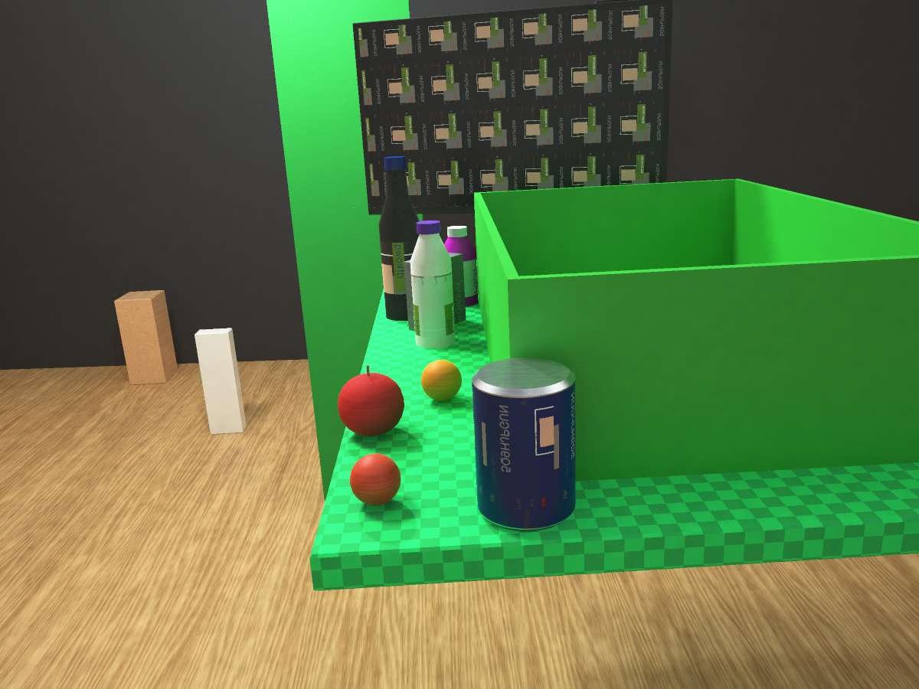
Q1. In terms of depth, which comes first from the camera: the ball seen at column 441, row 380 or the point at column 804, row 171?
A1. the ball seen at column 441, row 380

Q2. I'd like the distance from the camera to the bottle seen at column 397, row 237.
A2. 1.062 m

Q3. The ball seen at column 441, row 380 to the point at column 506, row 589, how far?
A3. 1.262 m

Q4. Which of these is closer to the viewer: the point at column 519, row 484 or the monitor seen at column 515, row 100?
A4. the point at column 519, row 484

